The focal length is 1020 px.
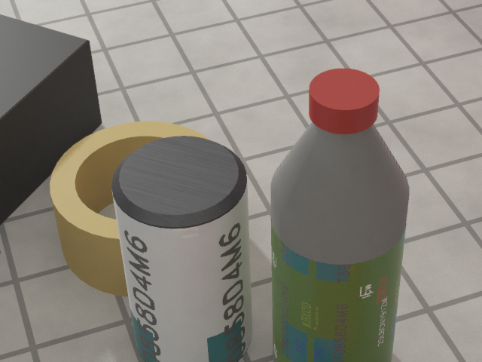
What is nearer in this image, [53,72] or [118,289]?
[118,289]

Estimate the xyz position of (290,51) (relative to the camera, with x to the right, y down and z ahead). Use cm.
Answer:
(3.8, -9.9, 78.1)

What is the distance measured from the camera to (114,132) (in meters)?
0.637

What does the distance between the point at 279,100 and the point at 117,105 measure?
117 mm

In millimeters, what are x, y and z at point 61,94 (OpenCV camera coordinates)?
(-117, -56, 663)

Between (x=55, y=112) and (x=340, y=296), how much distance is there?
0.271 m

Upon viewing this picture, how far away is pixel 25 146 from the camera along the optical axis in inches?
25.39

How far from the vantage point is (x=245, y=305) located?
537 mm

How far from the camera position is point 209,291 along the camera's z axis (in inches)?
19.85

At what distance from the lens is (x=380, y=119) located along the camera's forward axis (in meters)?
0.715

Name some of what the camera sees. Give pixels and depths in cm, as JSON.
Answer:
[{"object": "can", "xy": [185, 250], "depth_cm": 48.1}]

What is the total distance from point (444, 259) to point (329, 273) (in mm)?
170

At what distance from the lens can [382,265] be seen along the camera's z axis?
469mm

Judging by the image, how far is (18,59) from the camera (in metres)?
0.659

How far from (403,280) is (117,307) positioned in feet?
0.554

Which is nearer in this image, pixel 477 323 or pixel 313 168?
pixel 313 168

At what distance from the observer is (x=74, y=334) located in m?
0.578

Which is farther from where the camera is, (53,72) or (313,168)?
(53,72)
